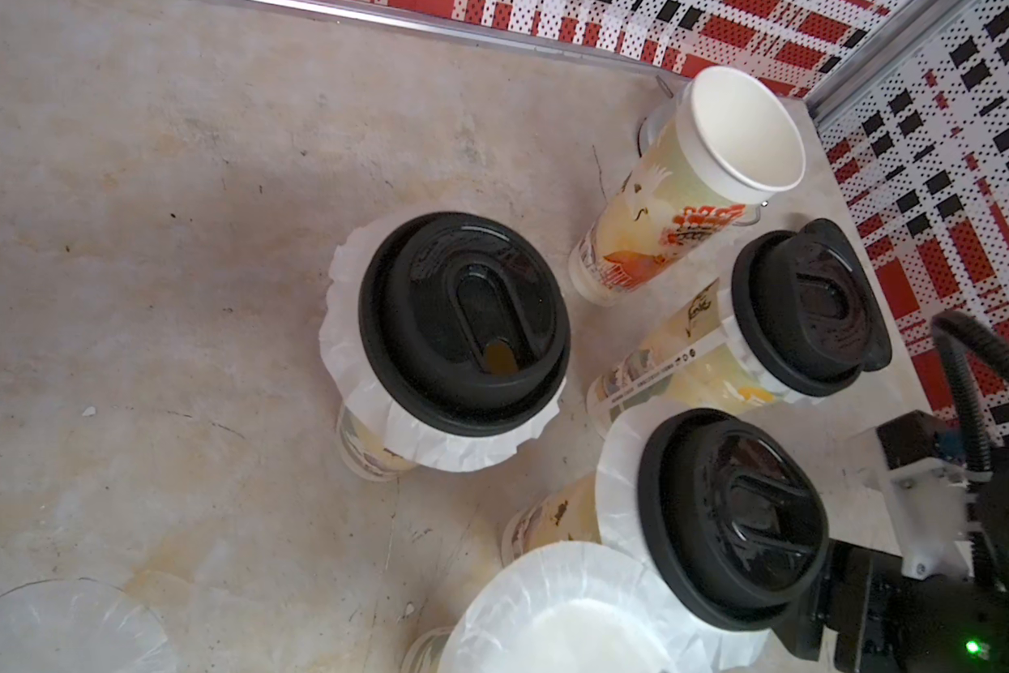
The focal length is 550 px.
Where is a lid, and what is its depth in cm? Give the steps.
Pixel: (465, 328)
Edge pixels: (464, 213), (464, 435)
Span in pixels = 435 - 213 = 222 px
True span ~ 8.2 cm
Distance from the camera = focal length * true span / span in pixels = 550 * 8.2 / 222 = 20.3 cm
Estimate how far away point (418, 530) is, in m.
0.367
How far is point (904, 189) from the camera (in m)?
0.682
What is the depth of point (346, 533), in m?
0.351
